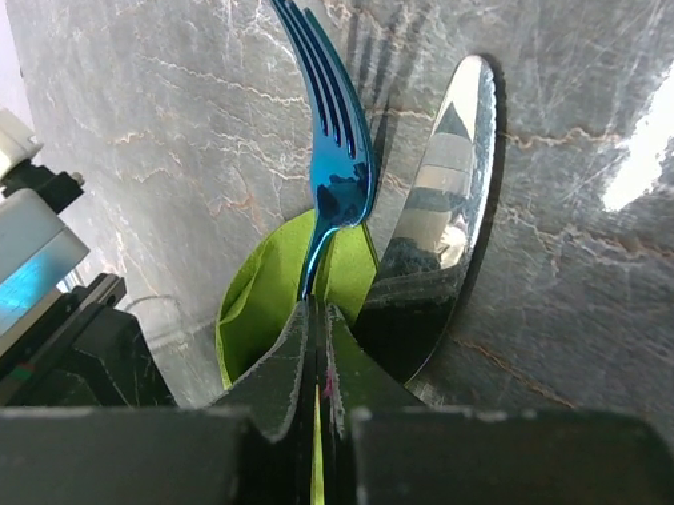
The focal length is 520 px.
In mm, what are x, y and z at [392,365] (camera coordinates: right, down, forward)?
(14, 28, 130)

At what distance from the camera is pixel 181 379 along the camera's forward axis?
326 mm

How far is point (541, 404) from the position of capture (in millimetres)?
101

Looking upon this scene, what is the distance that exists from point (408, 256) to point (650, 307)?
49mm

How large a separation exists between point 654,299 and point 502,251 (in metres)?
0.027

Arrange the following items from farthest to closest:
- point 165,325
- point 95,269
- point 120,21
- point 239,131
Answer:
point 95,269 > point 165,325 > point 120,21 > point 239,131

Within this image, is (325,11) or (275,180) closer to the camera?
(325,11)

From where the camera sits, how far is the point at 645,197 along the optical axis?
0.244ft

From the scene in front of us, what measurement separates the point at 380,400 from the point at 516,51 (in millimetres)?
60

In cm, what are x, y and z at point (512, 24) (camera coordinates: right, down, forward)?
(2.8, -3.6, 8.2)

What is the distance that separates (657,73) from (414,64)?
44mm

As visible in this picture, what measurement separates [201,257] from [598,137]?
0.603 ft

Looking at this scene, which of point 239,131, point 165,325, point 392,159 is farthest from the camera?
point 165,325

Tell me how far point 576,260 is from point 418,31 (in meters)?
0.051

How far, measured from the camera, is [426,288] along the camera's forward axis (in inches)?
4.47

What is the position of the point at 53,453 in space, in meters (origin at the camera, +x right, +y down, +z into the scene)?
(-0.018, 0.013, 0.033)

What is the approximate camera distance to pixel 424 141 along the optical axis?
0.105 meters

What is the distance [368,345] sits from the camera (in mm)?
133

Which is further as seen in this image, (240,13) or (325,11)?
(240,13)

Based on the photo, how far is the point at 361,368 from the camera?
0.096 meters

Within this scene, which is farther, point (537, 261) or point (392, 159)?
point (392, 159)

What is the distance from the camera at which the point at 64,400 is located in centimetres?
15.3

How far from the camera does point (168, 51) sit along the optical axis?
19.4 cm
